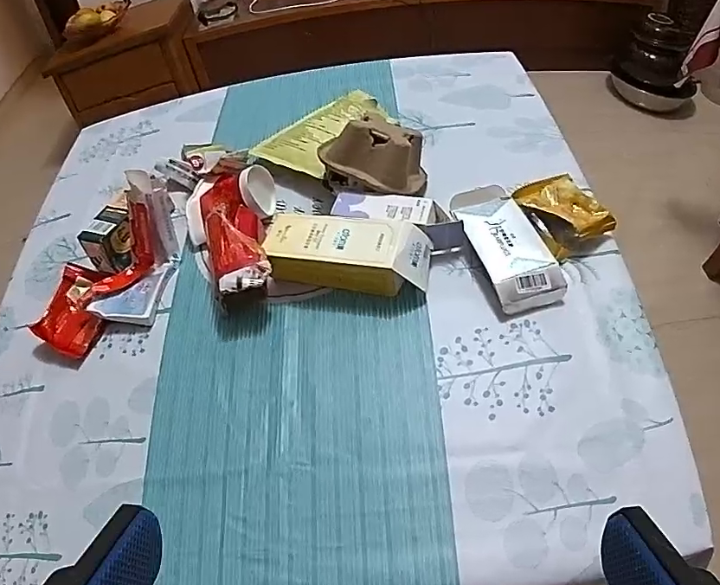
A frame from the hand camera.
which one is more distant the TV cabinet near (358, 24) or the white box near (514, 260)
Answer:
the TV cabinet
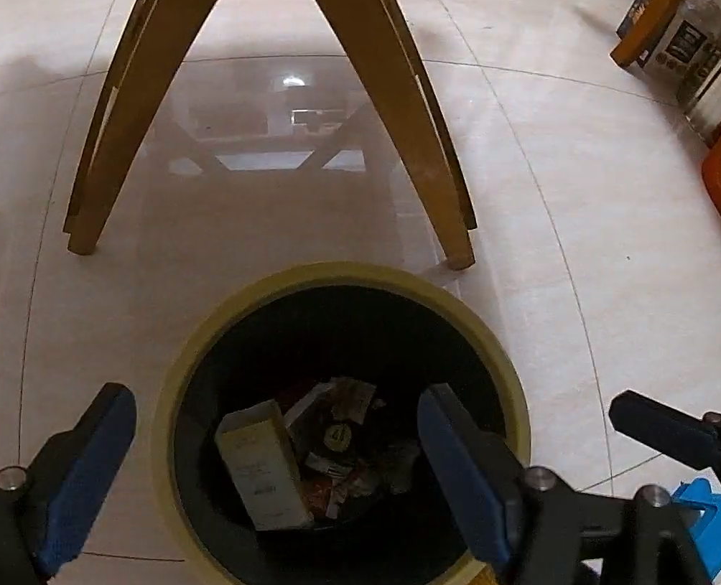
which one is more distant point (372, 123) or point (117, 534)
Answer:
point (372, 123)
